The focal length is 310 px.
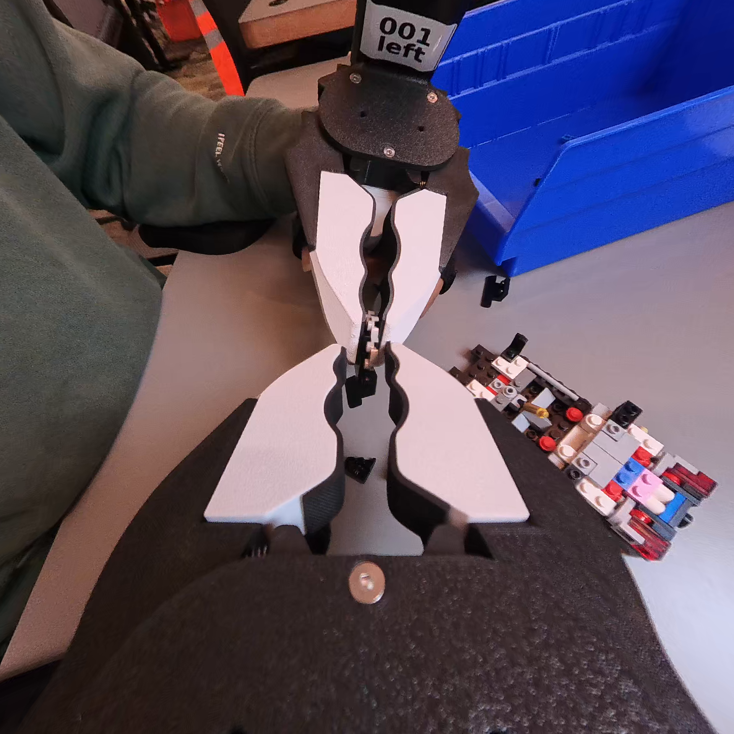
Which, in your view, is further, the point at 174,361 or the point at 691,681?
the point at 174,361

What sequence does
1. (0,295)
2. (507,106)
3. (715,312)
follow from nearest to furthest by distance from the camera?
(0,295) → (715,312) → (507,106)

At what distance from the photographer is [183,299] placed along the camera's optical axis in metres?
0.291

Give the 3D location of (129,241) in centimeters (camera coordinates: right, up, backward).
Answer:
(-28.0, 14.8, -36.3)

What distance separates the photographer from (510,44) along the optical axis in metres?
0.277

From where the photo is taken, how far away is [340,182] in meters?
0.149

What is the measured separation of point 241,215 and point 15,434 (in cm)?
23.7

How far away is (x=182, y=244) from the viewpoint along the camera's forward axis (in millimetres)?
326

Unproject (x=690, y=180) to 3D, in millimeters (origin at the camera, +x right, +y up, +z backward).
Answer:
(213, 123, -203)

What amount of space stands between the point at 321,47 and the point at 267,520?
78.9cm

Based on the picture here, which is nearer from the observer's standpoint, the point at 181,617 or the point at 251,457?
the point at 181,617

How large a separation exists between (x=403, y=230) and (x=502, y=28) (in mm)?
278

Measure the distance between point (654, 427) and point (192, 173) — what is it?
1.294 ft

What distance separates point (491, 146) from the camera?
1.086 ft

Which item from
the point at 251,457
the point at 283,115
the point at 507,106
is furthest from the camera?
the point at 507,106

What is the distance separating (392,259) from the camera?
156 mm

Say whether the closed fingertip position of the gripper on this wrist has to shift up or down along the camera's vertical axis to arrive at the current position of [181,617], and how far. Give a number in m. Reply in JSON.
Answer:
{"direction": "down", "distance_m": 0.045}

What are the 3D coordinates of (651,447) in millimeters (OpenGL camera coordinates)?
(140, -40, -152)

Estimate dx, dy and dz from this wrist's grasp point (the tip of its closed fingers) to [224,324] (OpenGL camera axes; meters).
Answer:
(-0.123, 0.029, -0.123)

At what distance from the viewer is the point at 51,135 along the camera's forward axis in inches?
9.29

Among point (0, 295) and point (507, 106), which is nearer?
point (0, 295)

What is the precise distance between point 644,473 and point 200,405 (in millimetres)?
271

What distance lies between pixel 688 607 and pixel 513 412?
10.8 cm

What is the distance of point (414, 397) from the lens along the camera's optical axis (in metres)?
0.096

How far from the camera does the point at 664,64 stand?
31.5cm

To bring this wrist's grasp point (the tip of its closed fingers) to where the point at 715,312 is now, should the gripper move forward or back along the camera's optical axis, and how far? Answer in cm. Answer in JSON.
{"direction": "forward", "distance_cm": 5.8}

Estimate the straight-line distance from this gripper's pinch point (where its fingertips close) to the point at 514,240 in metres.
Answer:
0.135
